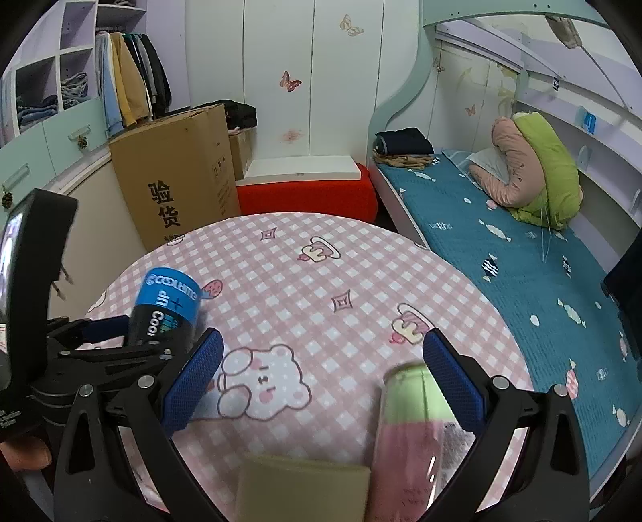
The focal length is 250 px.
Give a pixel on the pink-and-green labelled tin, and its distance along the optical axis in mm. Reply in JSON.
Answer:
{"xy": [413, 430], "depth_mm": 115}

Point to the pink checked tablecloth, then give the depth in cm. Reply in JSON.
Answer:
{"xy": [321, 289], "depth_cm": 28.0}

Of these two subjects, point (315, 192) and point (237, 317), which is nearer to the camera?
point (237, 317)

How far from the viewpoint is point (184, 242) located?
34.3 centimetres

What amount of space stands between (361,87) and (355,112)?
172mm

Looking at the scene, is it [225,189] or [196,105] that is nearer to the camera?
[225,189]

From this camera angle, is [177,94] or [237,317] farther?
[177,94]

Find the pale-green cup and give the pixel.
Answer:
[303, 487]

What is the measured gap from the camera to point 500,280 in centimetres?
66.7

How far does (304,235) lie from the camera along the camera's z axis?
0.353m

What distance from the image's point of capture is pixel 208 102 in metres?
1.163

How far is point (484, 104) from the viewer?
3.955 ft

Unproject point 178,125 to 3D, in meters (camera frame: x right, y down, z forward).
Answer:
(-0.481, -0.459, 0.644)

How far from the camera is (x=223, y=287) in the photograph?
28.0 cm

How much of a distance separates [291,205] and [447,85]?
1308mm

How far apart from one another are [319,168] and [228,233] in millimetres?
1085

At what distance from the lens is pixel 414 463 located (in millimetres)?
97

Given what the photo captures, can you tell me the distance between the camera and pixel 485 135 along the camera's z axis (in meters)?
1.378

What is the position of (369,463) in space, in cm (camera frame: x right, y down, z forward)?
(3.8, 15.8, 14.3)

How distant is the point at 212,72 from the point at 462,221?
155.4 centimetres
